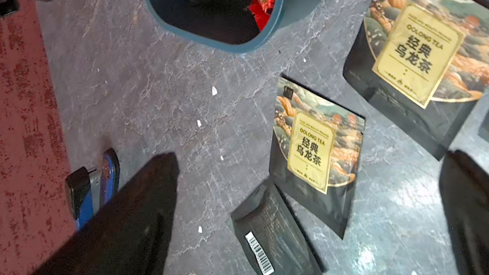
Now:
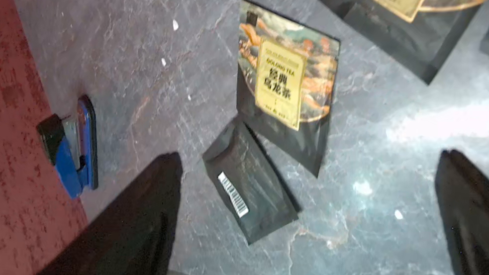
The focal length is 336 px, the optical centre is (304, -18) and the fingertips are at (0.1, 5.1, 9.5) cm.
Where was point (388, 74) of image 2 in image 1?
[406, 149]
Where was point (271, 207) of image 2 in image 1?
[296, 267]
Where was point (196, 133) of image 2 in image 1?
[225, 192]
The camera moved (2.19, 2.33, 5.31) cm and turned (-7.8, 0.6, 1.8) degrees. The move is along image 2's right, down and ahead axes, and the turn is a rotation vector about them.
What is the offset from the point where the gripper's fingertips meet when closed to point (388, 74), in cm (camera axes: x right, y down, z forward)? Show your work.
In image 1: (406, 149)
Lens distortion: small, but non-square pixels can throw off triangulation
Depth ≈ 17.6 cm
Right of the camera ≈ 4.4 cm
Down from the camera ≈ 4.5 cm
From the fingertips = (right, down, depth) - fingertips = (4.4, 4.5, 17.6) - (0.1, 5.1, 9.5) = (4.3, -0.6, 8.1) cm
Between the fingers? no
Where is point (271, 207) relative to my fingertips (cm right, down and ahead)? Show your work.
In image 1: (296, 267)
Lens distortion: small
Corrected for the turn = (296, 267) rotated by (7.8, -0.6, -1.8) degrees = (301, 196)
Shift in x = 301 - 271 = 30 px
Pixels from centre = 301 - 304 = -3 px
Depth = (focal length * move right - pixels from centre * move ahead) / shift = (336 * 2.19 - (-3) * 5.31) / 30 = (735.84 - (-15.93)) / 30 = 751.77 / 30 = 25.1 cm
Right of the camera ≈ -2.5 cm
Down from the camera ≈ 15.7 cm
From the fingertips = (right, down, depth) - fingertips = (-2.5, 15.7, 25.1) - (0.1, 5.1, 9.5) = (-2.6, 10.6, 15.6) cm
Between the fingers? no
